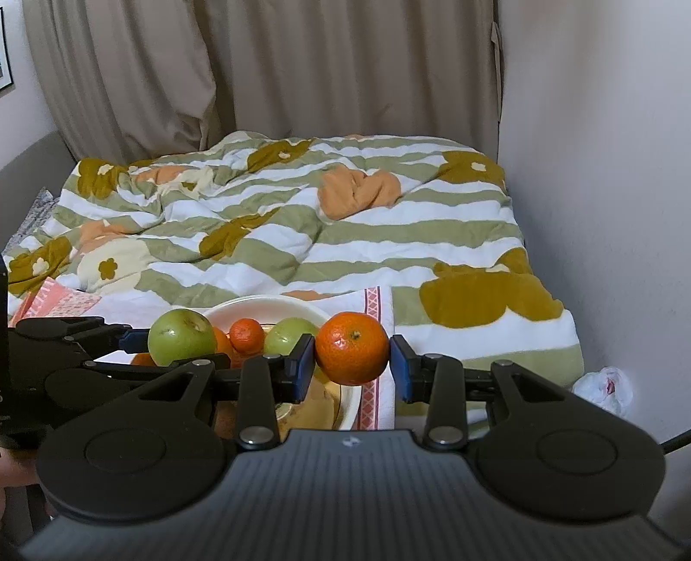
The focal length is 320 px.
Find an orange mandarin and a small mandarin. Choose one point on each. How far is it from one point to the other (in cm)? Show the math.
Orange mandarin: pixel (352, 347), depth ≈ 12.6 cm
Small mandarin: pixel (245, 334), depth ≈ 29.2 cm
Difference in the image plane ≈ 10.5 cm
Depth difference = 29.2 - 12.6 = 16.6 cm
Straight-line distance = √(difference in the image plane² + depth difference²) = √(10.5² + 16.6²) = 19.6 cm
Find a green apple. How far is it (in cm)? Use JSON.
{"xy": [288, 334], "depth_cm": 26.2}
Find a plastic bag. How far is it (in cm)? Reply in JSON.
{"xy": [605, 386], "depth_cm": 44.6}
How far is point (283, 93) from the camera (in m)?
1.196
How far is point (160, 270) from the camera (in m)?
0.707
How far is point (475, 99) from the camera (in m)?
1.102
